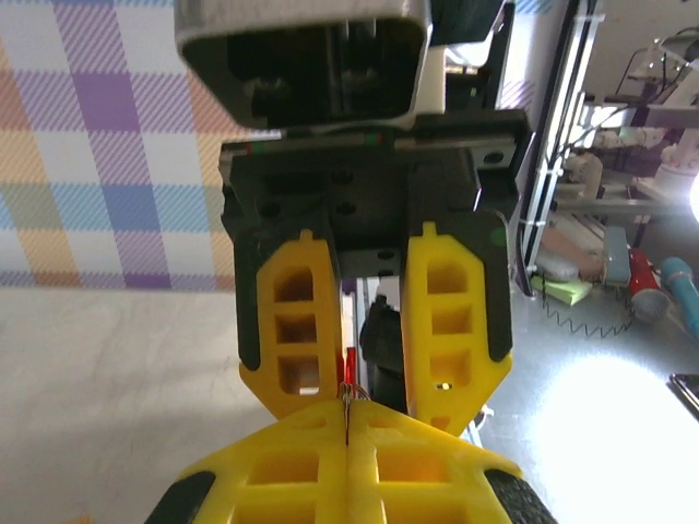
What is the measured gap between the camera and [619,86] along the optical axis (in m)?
3.28

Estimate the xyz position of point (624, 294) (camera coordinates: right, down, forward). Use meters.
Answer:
(0.487, 0.053, 0.737)

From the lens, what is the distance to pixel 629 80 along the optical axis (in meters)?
3.25

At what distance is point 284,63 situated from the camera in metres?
0.09

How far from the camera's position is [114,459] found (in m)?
0.45

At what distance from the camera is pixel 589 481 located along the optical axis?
438 mm

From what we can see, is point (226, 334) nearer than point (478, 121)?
No

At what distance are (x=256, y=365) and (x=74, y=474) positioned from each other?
0.45 metres

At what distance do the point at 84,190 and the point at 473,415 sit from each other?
804 millimetres

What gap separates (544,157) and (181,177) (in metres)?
0.59

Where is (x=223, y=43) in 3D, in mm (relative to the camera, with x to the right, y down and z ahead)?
(-21, -39, 76)

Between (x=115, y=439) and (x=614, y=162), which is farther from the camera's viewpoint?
(x=614, y=162)

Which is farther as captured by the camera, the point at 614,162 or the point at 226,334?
the point at 614,162

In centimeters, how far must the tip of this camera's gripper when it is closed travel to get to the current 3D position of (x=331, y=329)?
2.7

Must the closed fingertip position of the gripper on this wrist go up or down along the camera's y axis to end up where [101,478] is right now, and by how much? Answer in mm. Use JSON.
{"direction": "down", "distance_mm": 183}

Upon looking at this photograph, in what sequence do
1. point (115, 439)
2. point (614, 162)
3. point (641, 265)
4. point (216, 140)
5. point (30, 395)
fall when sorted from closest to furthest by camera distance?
point (115, 439)
point (30, 395)
point (216, 140)
point (641, 265)
point (614, 162)

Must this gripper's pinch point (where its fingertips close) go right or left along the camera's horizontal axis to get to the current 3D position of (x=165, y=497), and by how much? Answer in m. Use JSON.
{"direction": "left", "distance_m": 0.025}

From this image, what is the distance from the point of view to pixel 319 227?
12.1 cm

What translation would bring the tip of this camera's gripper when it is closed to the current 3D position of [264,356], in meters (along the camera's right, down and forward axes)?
(-0.021, -0.011, 0.020)

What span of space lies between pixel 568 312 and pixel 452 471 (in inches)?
28.21

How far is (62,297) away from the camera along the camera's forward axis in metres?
0.71

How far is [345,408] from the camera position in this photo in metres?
0.09

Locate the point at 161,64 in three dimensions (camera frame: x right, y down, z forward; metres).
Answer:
(-0.273, -0.297, 0.636)

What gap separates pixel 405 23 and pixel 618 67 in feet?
13.23

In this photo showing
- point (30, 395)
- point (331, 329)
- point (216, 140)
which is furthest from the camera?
point (216, 140)

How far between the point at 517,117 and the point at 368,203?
0.05m

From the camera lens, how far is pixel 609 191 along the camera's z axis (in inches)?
46.18
